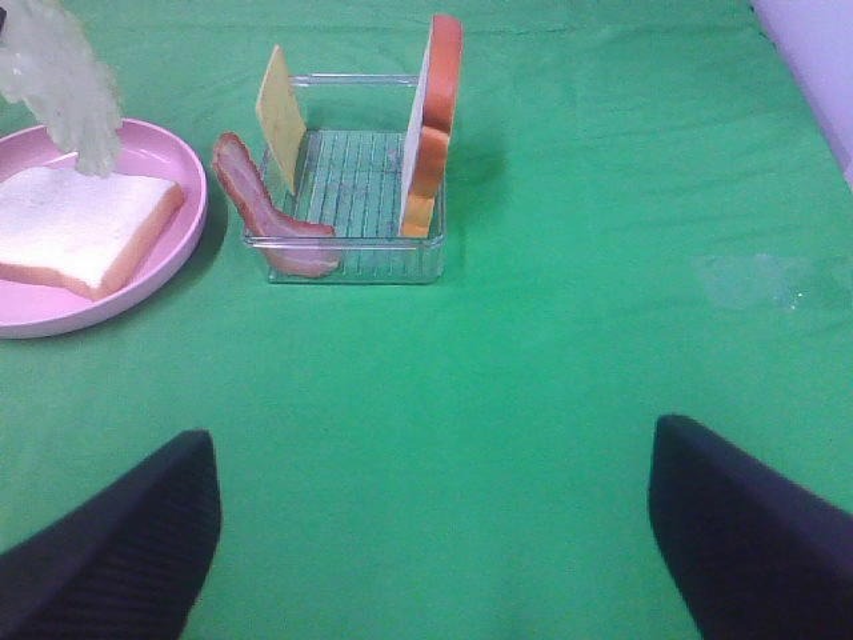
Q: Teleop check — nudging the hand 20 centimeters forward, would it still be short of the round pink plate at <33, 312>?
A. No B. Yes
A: B
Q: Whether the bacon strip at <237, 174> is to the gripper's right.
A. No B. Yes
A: A
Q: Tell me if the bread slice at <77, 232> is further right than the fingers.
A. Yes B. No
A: B
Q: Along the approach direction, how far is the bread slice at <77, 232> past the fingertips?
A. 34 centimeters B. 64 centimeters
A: A
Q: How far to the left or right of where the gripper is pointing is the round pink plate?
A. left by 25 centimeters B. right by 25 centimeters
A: A
